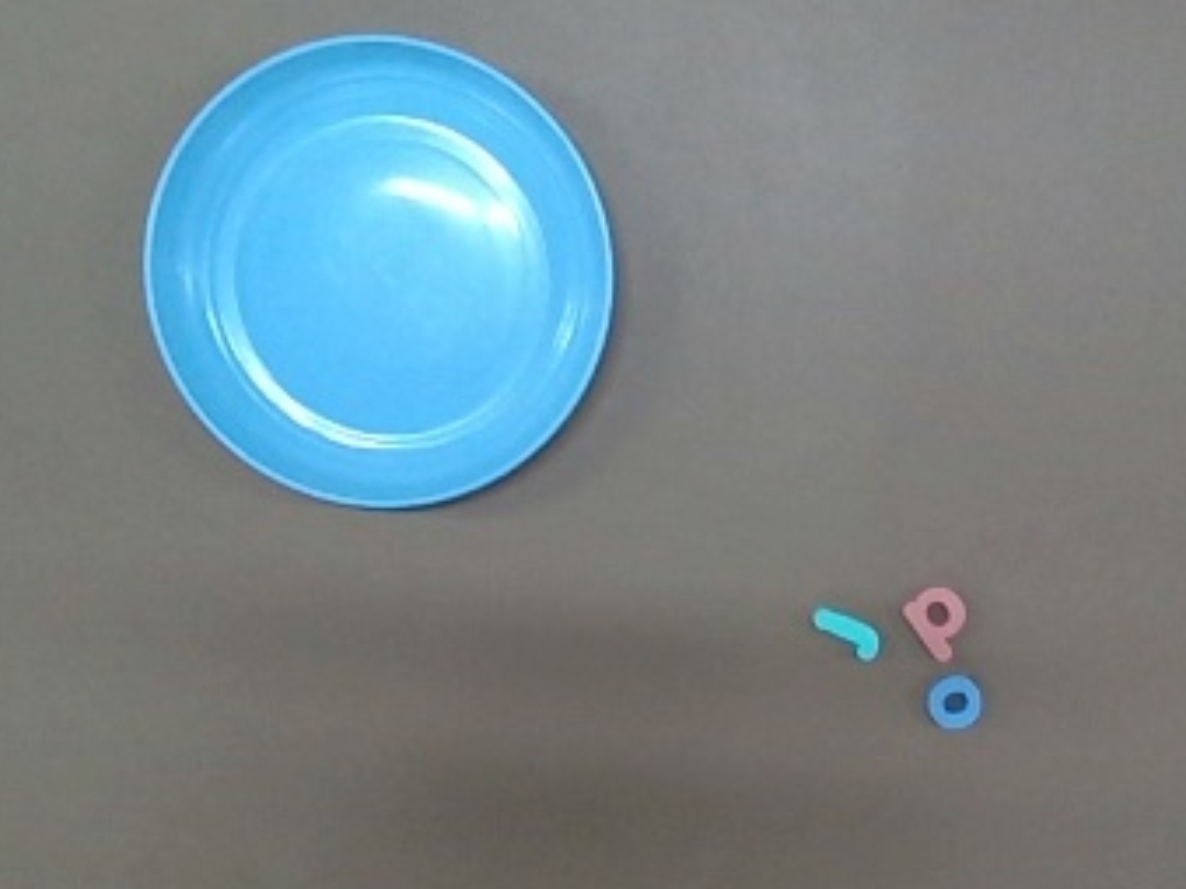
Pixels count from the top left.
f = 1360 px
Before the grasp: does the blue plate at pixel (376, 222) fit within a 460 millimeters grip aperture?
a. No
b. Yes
b. Yes
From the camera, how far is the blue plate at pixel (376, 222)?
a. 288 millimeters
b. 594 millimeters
b. 594 millimeters
